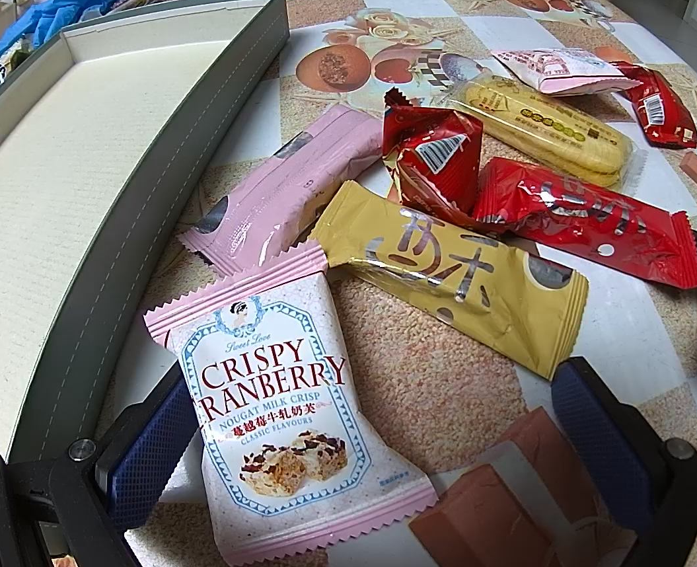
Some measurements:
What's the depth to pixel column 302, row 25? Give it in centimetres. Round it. around 23 cm
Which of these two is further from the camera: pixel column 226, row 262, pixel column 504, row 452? pixel column 226, row 262
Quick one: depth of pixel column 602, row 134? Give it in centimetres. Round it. around 14 cm
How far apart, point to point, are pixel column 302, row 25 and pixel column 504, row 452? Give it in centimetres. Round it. around 26 cm
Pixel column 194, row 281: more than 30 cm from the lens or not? nope
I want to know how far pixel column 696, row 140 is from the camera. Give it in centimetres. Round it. around 15 cm
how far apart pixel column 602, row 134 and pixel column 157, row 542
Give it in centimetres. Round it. around 22 cm
